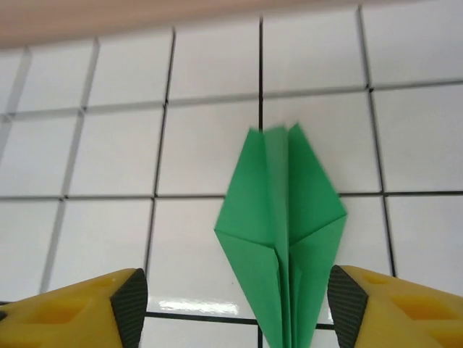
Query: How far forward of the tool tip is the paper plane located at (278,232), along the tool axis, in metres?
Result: 0.111
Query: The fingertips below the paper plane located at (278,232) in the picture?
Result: yes
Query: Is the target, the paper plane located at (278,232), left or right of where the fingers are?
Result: right
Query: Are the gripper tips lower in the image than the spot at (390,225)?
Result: yes
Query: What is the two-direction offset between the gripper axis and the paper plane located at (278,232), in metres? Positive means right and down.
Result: 0.034, 0.064
